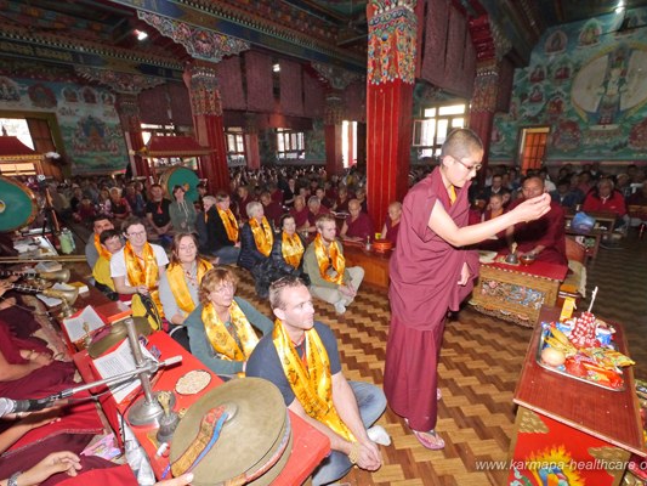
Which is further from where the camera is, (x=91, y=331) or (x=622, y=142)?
(x=622, y=142)

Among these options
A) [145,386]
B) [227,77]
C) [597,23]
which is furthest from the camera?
[597,23]

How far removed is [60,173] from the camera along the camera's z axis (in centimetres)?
1264

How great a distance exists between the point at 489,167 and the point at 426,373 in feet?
44.0

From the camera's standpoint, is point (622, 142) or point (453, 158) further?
point (622, 142)

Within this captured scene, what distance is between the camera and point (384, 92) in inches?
208

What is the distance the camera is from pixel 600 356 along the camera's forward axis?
78.9 inches

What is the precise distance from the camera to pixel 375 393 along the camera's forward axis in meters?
2.31

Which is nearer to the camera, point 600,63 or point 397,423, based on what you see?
point 397,423

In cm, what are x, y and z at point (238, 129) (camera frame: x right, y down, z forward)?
(-588, -787, 2107)

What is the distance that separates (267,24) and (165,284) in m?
7.42

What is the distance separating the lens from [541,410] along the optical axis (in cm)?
169

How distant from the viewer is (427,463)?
2.29 meters

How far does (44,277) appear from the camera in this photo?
3330mm

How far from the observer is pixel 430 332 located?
7.35ft

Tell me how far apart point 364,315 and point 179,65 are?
449 inches

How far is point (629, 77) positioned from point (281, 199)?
41.6ft

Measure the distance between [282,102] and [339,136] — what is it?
138 inches

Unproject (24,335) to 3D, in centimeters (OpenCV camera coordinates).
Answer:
(-325, 101, 331)

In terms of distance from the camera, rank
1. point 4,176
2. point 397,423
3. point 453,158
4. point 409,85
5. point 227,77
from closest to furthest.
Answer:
point 453,158 → point 397,423 → point 4,176 → point 409,85 → point 227,77

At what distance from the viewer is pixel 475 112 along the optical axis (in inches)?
367

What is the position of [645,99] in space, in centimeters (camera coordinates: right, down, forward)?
(1092, -488, 1033)

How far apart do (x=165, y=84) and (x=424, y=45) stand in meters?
10.3
